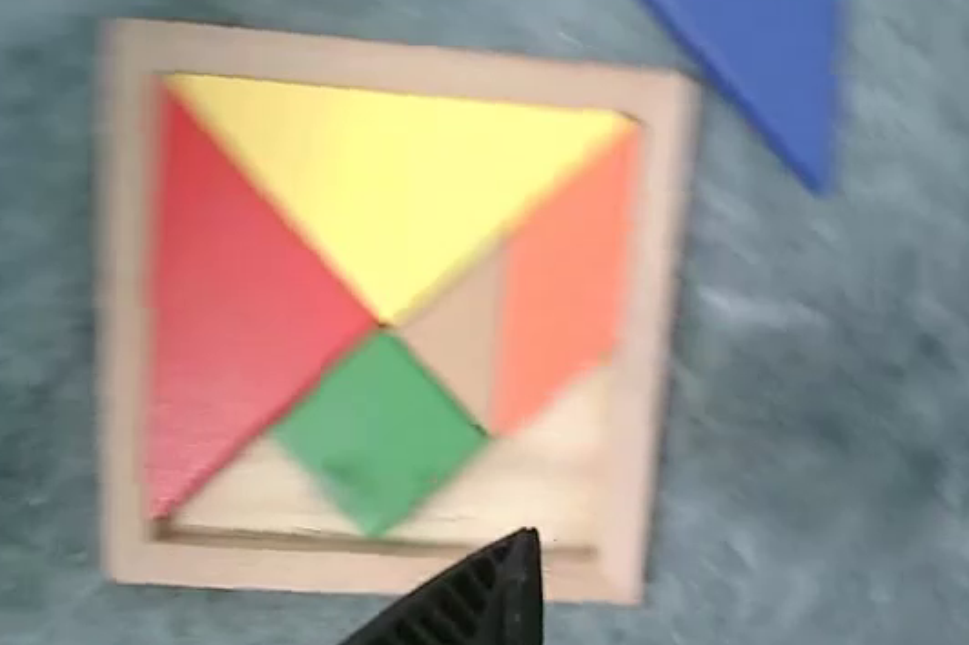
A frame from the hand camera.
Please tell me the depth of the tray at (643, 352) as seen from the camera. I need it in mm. Its depth is about 192mm.
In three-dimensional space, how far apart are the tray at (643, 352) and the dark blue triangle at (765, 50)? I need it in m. Close to 0.073m.
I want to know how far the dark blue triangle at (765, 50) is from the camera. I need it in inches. I'd estimate 7.4in.
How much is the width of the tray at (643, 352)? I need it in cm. 13.3cm or so.
